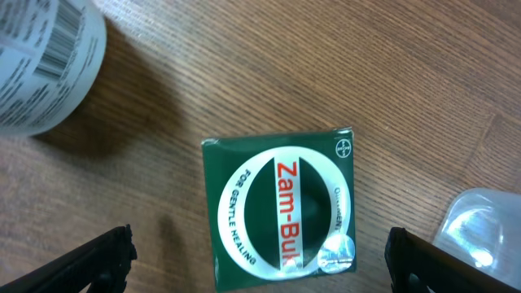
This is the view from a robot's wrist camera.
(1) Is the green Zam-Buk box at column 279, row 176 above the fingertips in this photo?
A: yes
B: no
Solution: A: yes
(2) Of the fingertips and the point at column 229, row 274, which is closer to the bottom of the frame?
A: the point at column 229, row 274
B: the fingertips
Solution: A: the point at column 229, row 274
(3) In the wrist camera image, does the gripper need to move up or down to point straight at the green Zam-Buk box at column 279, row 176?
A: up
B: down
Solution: A: up
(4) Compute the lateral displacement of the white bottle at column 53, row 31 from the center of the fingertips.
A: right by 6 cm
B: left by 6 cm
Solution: B: left by 6 cm
